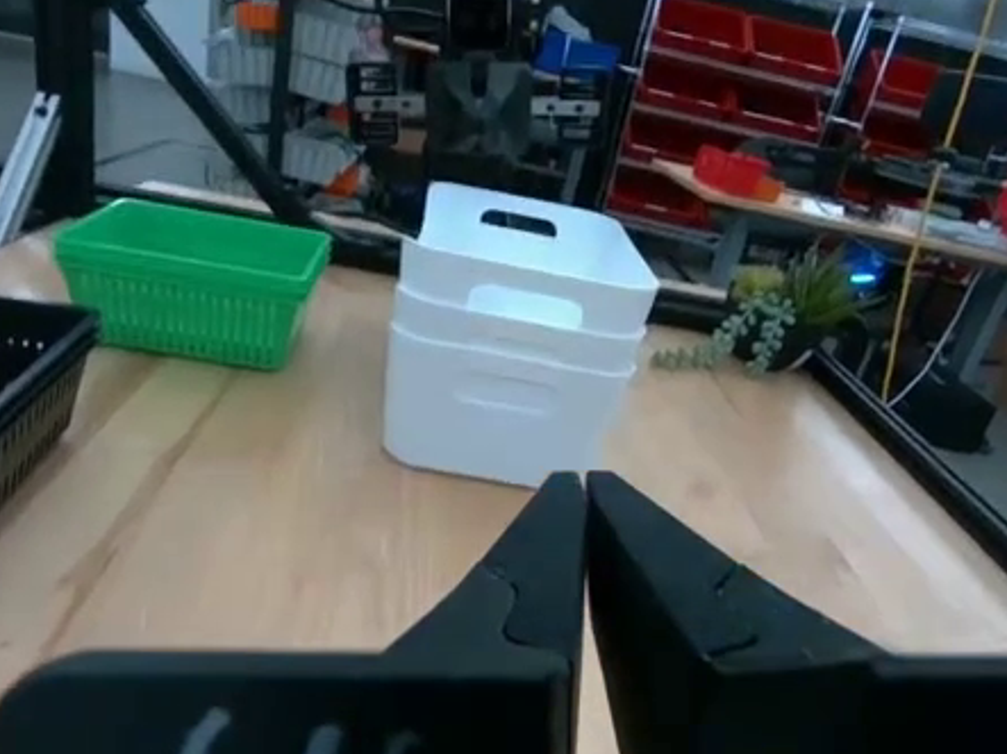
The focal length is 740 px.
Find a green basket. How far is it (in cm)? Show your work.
Pixel: (196, 278)
Endpoints: (58, 261), (304, 303)
Span in the image = √((304 − 58)² + (303 − 261)²) = 250 px
True span ≈ 14.3 cm
Distance from the camera = focal length × true span ÷ span in the image = 740 × 14.3 ÷ 250 = 42.3 cm
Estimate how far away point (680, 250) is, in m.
4.272
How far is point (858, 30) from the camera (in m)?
3.810
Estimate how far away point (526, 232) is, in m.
0.529
